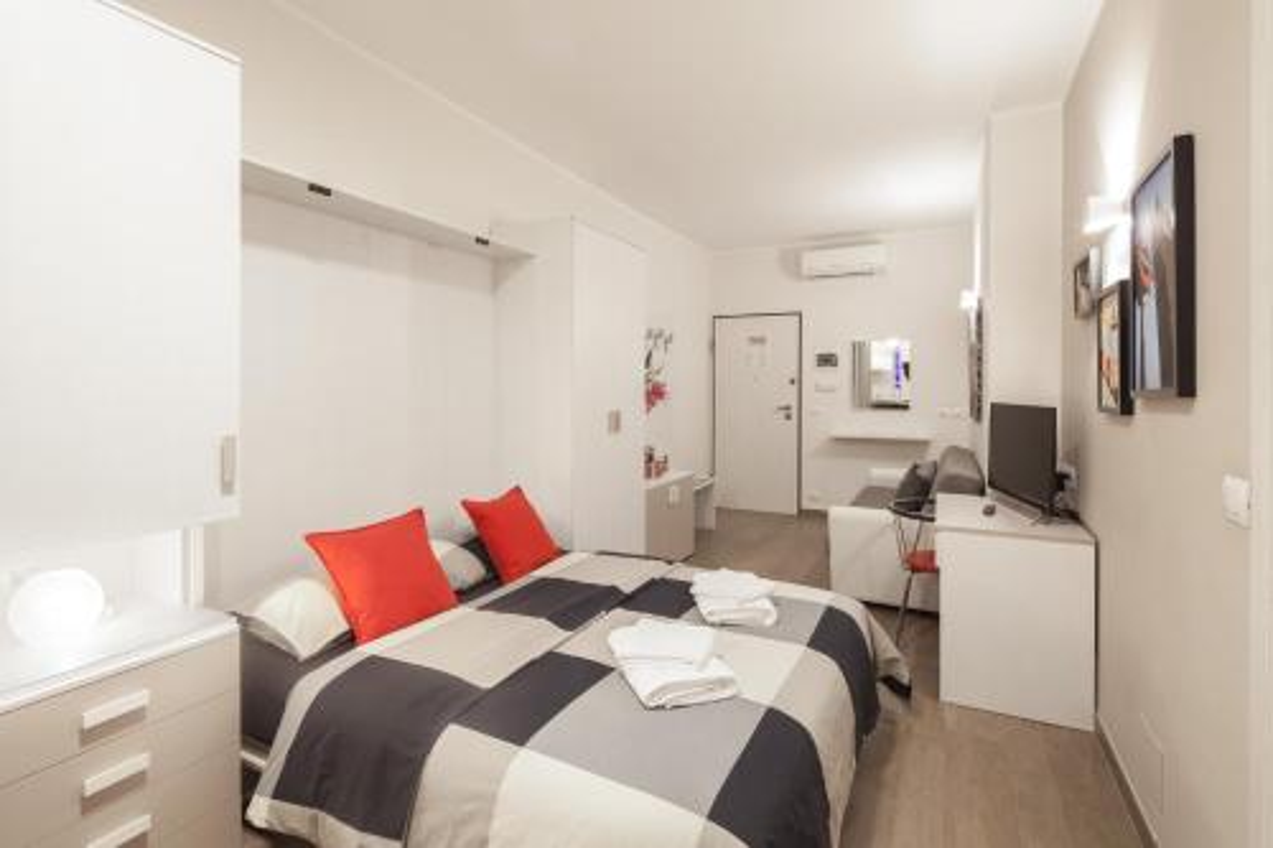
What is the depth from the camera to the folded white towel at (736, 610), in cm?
225.6
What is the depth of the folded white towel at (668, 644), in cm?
196.1
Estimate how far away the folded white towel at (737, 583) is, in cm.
246.1
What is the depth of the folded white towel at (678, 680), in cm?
174.1
